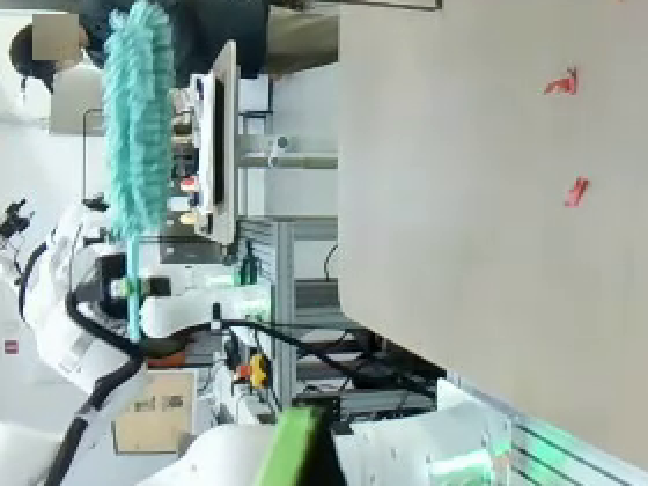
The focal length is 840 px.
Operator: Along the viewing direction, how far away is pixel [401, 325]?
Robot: 97.9 centimetres
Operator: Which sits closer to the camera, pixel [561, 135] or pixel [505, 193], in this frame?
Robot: pixel [561, 135]
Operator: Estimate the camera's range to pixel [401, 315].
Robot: 97.9 centimetres
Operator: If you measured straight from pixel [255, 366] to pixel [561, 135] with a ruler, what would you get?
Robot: 206.7 centimetres
